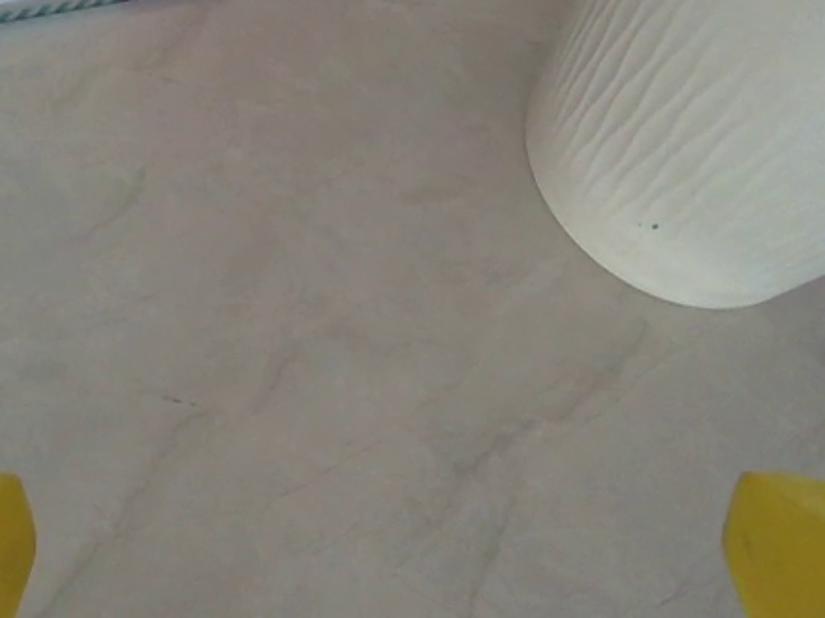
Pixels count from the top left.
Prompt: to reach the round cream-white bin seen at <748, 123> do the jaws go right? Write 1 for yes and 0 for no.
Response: 1

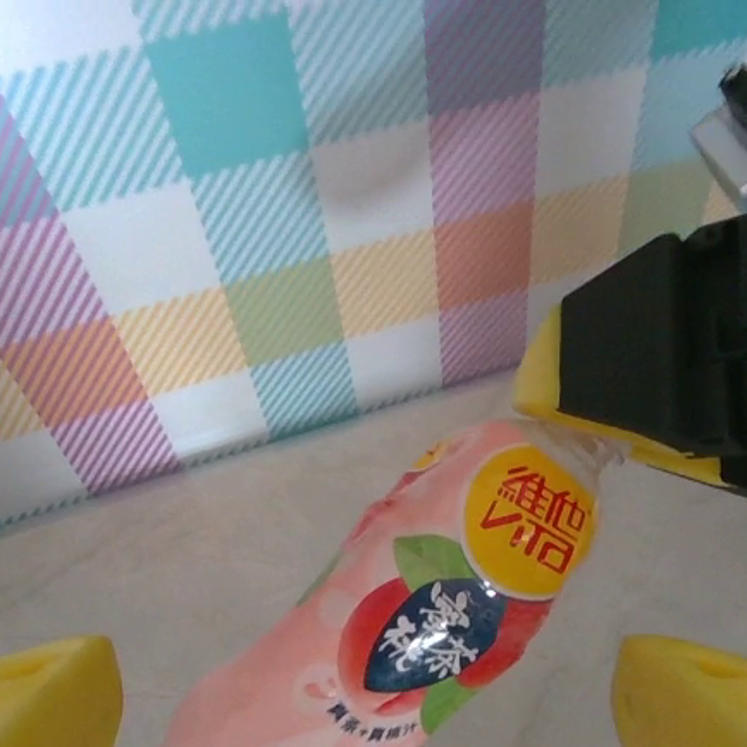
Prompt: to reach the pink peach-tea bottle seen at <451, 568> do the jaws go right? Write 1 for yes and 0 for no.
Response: 1

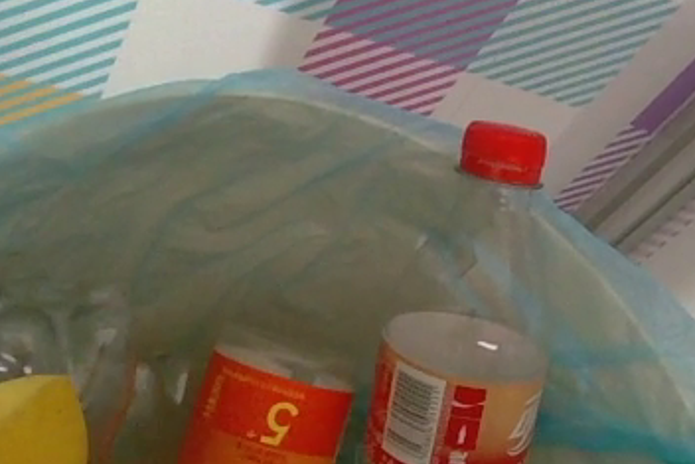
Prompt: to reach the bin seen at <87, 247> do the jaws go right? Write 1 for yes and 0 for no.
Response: 0

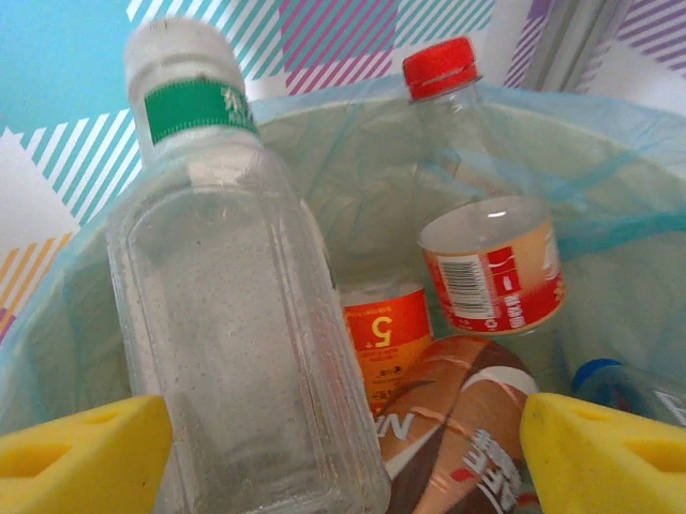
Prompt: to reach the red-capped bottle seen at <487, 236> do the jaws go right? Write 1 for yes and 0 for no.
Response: 1

